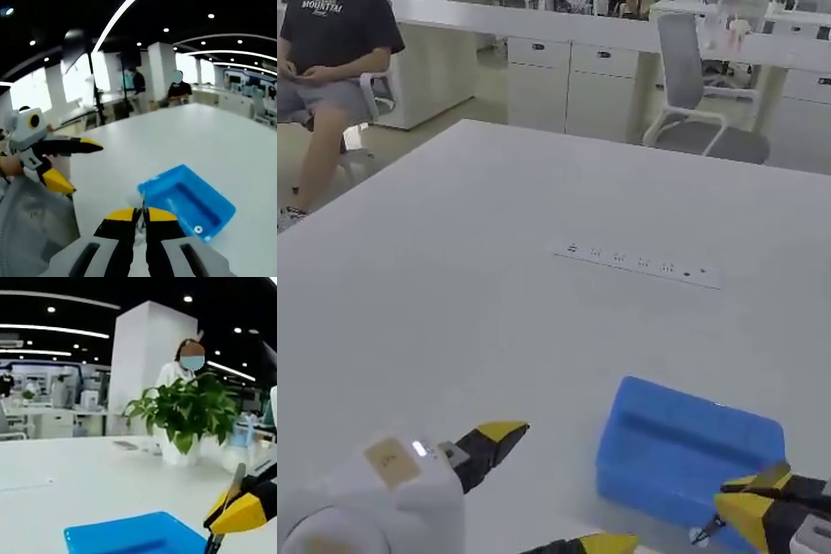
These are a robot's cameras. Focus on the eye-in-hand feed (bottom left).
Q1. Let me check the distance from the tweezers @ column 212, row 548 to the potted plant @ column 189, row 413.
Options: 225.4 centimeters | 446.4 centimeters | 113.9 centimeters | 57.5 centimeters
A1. 57.5 centimeters

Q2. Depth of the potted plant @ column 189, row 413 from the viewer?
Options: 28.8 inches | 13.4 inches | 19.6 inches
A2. 28.8 inches

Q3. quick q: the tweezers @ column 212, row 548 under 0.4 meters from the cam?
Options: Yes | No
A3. Yes

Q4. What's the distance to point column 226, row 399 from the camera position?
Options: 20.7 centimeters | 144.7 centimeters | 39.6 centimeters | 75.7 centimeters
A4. 75.7 centimeters

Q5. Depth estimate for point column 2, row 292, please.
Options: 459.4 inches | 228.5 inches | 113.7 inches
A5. 113.7 inches

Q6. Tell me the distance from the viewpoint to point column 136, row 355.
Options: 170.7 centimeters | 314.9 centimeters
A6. 314.9 centimeters

